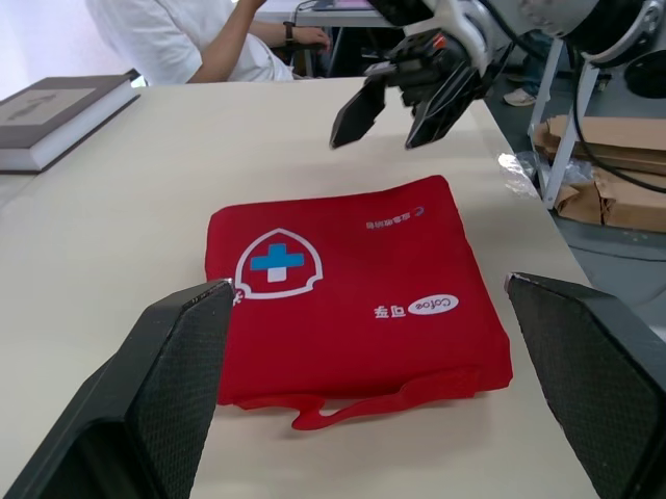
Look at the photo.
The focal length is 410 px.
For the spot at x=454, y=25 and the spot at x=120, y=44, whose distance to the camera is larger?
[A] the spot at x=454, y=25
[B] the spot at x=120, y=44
B
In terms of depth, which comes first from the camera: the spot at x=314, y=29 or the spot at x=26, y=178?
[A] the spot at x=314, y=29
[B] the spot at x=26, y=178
B
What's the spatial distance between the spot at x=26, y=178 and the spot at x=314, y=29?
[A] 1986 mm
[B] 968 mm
B
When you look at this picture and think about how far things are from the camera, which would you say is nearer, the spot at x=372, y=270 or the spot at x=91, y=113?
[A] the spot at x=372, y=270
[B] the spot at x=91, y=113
A
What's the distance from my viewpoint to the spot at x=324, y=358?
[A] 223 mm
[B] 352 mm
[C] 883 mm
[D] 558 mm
A
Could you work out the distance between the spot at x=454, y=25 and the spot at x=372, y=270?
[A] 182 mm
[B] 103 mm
A
